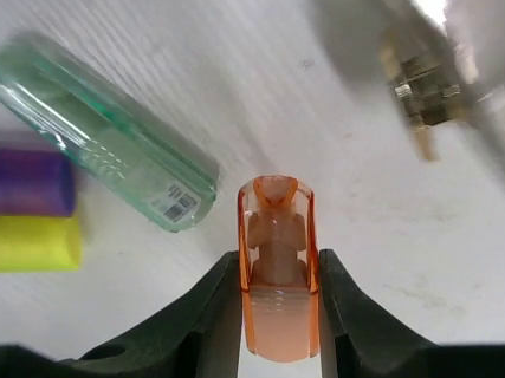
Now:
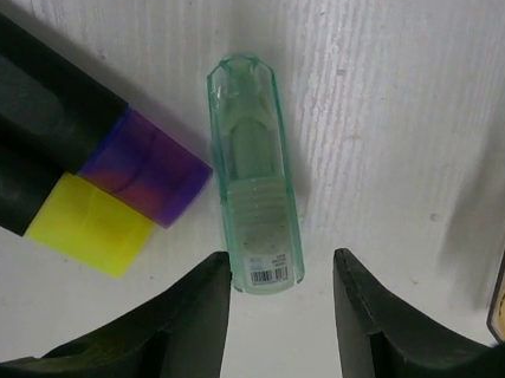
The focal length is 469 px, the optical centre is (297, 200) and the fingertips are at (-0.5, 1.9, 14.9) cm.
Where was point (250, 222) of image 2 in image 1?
[124, 174]
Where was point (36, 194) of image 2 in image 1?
out of view
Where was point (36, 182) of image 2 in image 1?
out of view
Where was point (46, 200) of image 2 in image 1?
out of view
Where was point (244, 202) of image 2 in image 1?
[104, 160]
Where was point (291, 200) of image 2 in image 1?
[135, 138]
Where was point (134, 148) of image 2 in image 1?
out of view
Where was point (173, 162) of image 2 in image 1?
[26, 167]
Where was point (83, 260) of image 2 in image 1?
[39, 266]
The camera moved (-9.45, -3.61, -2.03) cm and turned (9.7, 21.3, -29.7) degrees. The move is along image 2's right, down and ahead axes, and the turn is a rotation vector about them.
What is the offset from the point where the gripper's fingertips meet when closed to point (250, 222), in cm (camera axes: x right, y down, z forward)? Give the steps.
Match in image 1: (124, 174)
Lens distortion: small
With the camera's turn undone = (124, 174) rotated by (-9.7, -21.3, 29.7) degrees = (-79, 102)
Parallax in x = -79 − 250 = -329 px
Pixels from centre = -79 − 297 = -376 px
Depth = (focal length × move right − pixels from centre × move ahead) ÷ parallax = (469 × (-9.45) − (-376) × (-2.03)) ÷ (-329) = (-4432.05 − 763.28) ÷ (-329) = -5195.33 ÷ (-329) = 15.8 cm
Right of the camera = (x − centre x) × depth ÷ focal length = (250 − 297) × 15.8 ÷ 469 = -1.6 cm
Down from the camera = (y − centre y) × depth ÷ focal length = (222 − 200) × 15.8 ÷ 469 = 0.7 cm
Offset = (right, down, depth) − fingertips = (-1.6, 0.7, 15.8) − (-0.5, 1.9, 14.9) = (-1.1, -1.2, 0.9) cm
Would the fingertips close on that exact spot? maybe
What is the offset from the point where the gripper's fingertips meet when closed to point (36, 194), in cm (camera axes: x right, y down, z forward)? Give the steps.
Match in image 1: out of view, so can't triangulate
Depth ≈ 13.5 cm
Right of the camera = (x − centre x) × depth ÷ focal length = (36 − 297) × 13.5 ÷ 469 = -7.5 cm
Down from the camera = (y − centre y) × depth ÷ focal length = (194 − 200) × 13.5 ÷ 469 = -0.2 cm
Offset = (right, down, depth) − fingertips = (-7.5, -0.2, 13.5) − (-0.5, 1.9, 14.9) = (-7.0, -2.1, -1.4) cm
Would the fingertips close on that exact spot? no
